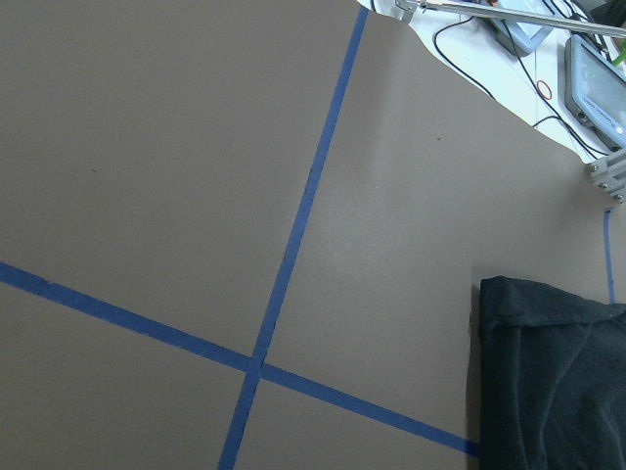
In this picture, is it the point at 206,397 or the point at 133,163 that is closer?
the point at 206,397

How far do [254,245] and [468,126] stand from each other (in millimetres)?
308

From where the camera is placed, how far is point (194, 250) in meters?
0.305

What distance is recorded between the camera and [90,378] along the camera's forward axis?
251 mm

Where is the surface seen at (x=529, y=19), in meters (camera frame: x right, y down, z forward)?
(0.389, -0.394, 0.816)

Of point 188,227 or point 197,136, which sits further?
point 197,136

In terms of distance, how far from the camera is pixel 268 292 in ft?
1.053

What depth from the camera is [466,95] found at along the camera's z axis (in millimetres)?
527

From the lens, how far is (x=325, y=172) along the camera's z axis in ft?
1.259

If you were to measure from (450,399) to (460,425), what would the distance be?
2.0cm

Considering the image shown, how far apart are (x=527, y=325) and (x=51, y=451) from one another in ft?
1.231

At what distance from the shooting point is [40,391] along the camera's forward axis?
238mm

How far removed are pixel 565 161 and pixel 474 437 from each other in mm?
394

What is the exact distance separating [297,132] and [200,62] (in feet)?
0.311

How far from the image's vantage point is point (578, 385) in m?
0.428

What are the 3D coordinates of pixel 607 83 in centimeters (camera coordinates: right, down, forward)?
(62.1, -32.5, 95.4)

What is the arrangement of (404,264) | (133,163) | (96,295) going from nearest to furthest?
(96,295)
(133,163)
(404,264)

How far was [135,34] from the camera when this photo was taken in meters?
0.341

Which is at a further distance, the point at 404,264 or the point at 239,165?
the point at 404,264

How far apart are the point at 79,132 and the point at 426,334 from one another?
11.76 inches

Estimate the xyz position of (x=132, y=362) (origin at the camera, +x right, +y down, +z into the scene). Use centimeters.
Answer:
(-10.5, 7.3, 26.4)

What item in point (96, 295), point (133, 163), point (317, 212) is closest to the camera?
point (96, 295)

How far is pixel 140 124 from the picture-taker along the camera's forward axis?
1.042 ft
